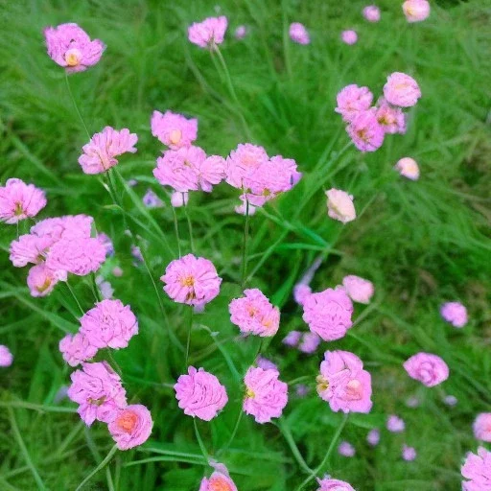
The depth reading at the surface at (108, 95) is 667 mm.
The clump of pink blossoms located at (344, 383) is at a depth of 483 mm.
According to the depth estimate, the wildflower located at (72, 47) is 558 mm from the camera.
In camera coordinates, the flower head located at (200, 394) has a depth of 470 mm.
